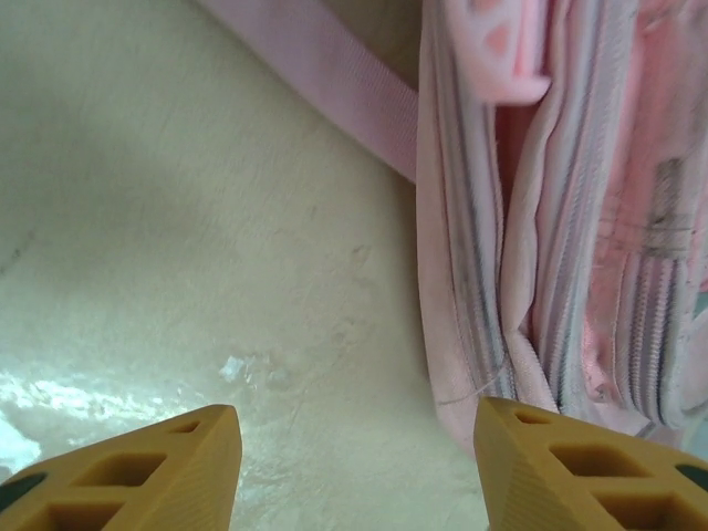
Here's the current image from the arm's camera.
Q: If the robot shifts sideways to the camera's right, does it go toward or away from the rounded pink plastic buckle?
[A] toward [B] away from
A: [A] toward
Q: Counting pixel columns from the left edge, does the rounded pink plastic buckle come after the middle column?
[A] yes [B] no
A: [A] yes
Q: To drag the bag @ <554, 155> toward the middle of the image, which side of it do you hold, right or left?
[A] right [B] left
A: [B] left
